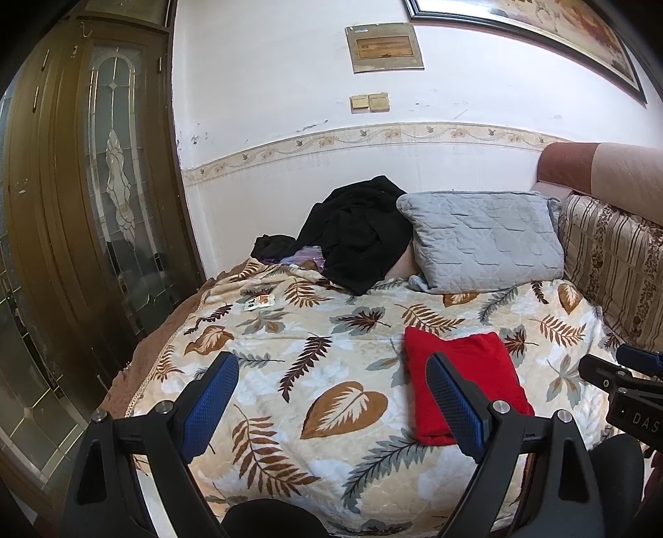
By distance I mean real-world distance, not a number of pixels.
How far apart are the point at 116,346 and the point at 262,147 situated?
1141 mm

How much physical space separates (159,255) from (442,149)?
1.425 metres

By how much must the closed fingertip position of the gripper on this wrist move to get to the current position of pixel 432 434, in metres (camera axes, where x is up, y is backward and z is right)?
(-0.188, -0.178, 0.152)

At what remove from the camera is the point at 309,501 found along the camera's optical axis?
26.6 cm

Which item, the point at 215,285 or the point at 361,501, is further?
the point at 215,285

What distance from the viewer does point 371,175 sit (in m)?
1.048

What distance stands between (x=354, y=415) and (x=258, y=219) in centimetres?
111.1

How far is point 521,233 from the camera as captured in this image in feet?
2.182

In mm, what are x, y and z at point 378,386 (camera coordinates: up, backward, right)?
(-193, -452, 90)

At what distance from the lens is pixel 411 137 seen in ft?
3.075

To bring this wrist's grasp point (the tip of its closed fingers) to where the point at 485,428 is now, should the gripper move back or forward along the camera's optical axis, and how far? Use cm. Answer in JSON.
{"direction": "back", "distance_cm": 7.0}

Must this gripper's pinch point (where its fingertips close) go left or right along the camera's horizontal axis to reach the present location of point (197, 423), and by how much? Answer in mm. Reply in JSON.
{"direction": "left", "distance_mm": 46}

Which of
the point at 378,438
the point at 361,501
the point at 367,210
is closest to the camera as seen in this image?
the point at 361,501

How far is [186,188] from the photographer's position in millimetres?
1176

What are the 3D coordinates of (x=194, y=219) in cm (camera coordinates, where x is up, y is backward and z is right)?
(37.1, -126.2, -77.2)

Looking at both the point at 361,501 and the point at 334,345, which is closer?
the point at 361,501

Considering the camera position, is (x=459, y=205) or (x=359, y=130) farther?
(x=359, y=130)

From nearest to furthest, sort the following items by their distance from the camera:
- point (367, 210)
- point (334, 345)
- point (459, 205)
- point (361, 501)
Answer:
point (361, 501)
point (334, 345)
point (459, 205)
point (367, 210)

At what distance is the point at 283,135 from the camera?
104.5 centimetres

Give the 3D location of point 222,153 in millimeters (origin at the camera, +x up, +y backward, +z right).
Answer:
(696, -1135, -572)

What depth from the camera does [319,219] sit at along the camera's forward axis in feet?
3.395

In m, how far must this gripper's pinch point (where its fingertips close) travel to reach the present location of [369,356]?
0.430

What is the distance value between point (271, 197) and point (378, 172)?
1.755 feet

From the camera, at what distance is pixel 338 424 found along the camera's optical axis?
0.374 meters

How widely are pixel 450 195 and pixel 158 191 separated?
51.42 inches

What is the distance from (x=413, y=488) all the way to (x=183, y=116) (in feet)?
5.700

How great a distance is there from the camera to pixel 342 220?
92.1cm
